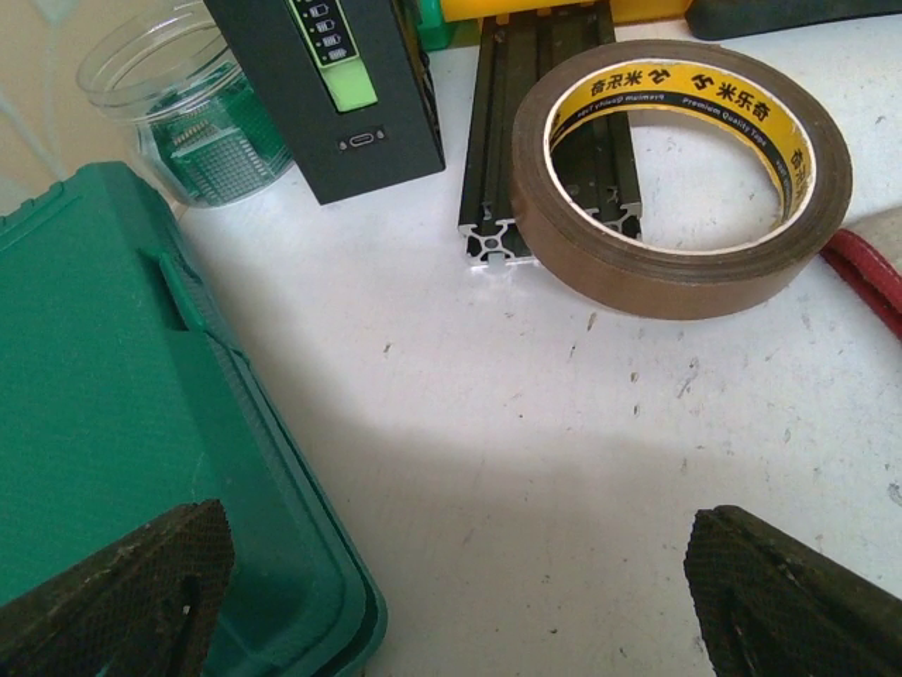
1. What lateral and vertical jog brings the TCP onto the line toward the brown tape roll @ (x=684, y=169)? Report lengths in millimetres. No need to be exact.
80 right; 43 up
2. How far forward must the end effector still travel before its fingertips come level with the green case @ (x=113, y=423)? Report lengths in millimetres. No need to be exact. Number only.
42
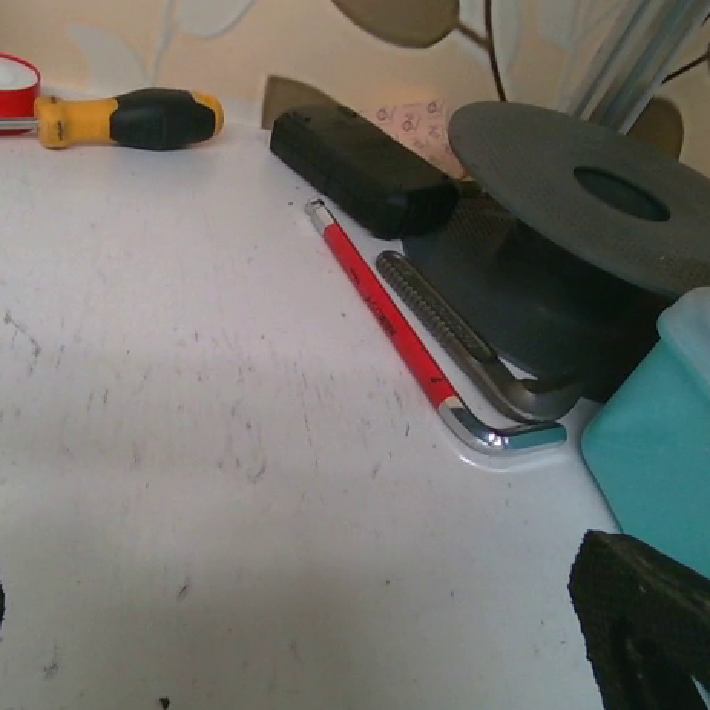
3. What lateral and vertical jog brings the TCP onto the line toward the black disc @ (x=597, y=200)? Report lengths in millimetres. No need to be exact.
163 right; 12 up
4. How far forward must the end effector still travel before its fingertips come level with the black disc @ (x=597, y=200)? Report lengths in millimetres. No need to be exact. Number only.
241
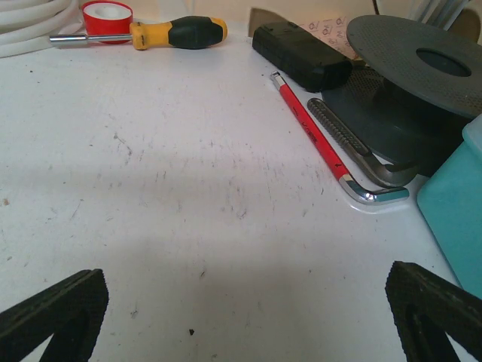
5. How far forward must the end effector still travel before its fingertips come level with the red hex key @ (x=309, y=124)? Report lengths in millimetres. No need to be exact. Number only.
201
